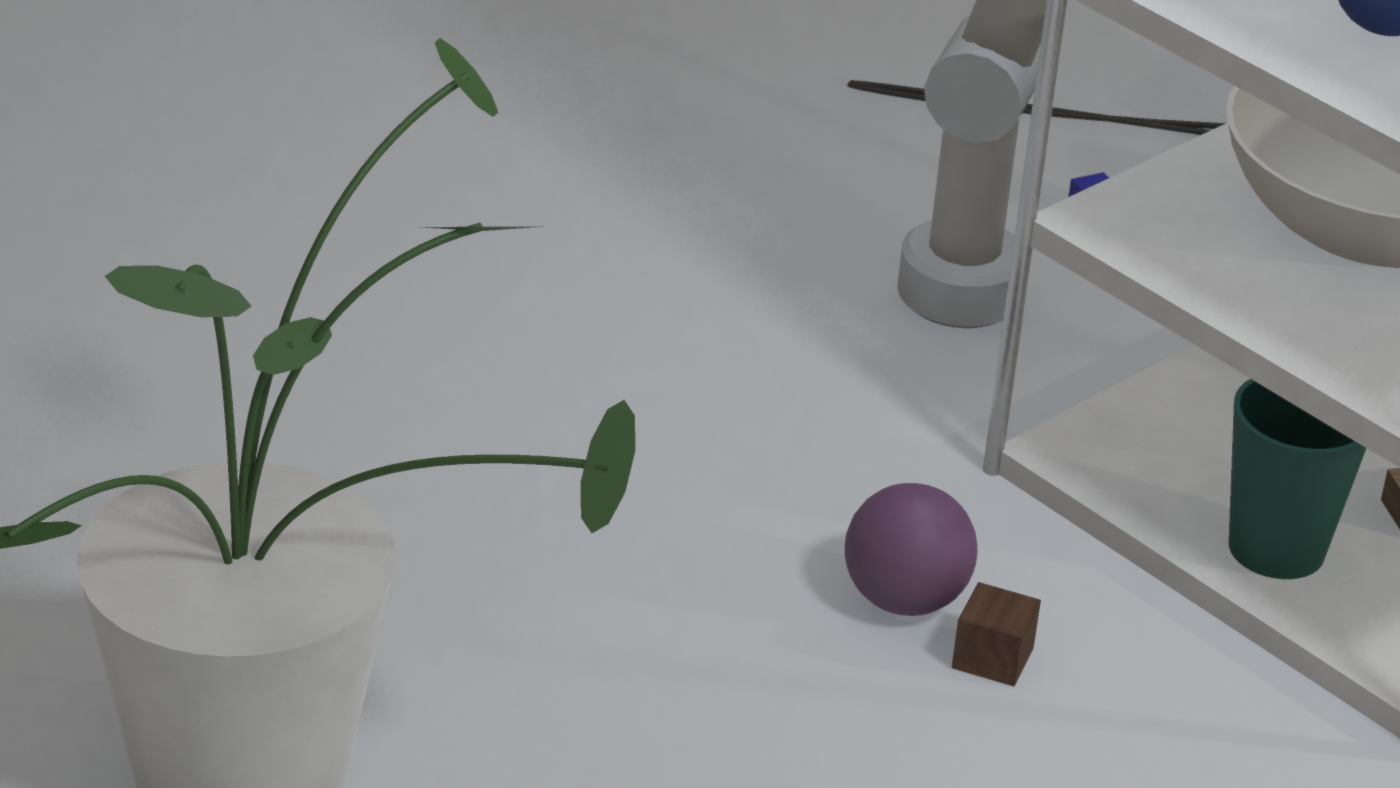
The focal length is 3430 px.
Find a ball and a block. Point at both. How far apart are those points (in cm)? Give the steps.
Ball: at (911, 549), depth ≈ 168.8 cm
Block: at (996, 634), depth ≈ 167.7 cm
Gap in the image plane ≈ 5.8 cm
Depth gap = 168.8 − 167.7 = 1.1 cm
Total distance = √(gap in the image plane² + depth gap²) = √(5.8² + 1.1²) = 5.9 cm
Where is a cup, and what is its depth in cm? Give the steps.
Location: (1285, 484)
Edges: (1231, 468), (1342, 509)
Apparent size = √((1342 − 1231)² + (509 − 468)²) = 118 px
Real size ≈ 5.9 cm
Distance from the camera = focal length × real size ÷ apparent size = 3430 × 5.9 ÷ 118 = 171.5 cm
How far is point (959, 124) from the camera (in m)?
1.877
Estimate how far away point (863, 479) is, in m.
1.824
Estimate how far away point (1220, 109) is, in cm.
216.8
